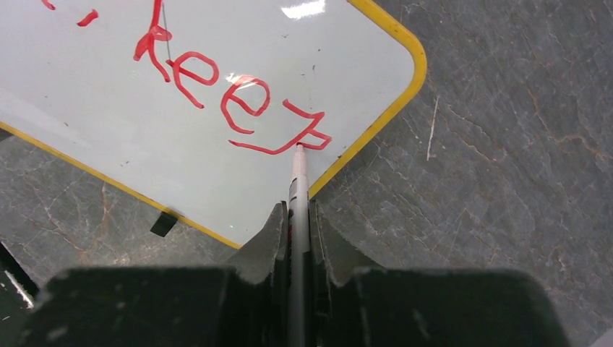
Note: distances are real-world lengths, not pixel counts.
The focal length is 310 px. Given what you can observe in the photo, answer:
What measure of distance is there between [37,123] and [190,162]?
0.364 feet

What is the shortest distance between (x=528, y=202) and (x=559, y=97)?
0.421ft

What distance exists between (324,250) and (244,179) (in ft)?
0.446

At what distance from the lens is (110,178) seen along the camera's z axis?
239mm

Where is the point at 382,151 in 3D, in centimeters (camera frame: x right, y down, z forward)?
(7.9, -2.4, 31.9)

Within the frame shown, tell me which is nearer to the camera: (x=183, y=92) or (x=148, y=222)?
(x=183, y=92)

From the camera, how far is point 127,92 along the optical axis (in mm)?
185

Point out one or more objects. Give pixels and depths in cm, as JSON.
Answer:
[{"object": "thin marker", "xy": [298, 181], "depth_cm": 16.1}]

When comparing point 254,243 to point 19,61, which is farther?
point 19,61

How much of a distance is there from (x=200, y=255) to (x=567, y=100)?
447 millimetres

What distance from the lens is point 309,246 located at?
4.51 inches

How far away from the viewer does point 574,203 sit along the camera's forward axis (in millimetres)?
385

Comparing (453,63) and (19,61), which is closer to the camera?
(19,61)

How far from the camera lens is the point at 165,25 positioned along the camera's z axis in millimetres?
156

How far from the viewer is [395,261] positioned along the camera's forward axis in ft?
1.097

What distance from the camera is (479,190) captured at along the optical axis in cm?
35.1

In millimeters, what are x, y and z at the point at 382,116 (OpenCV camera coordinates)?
(42, -31, 168)

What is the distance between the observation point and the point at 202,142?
7.89 inches
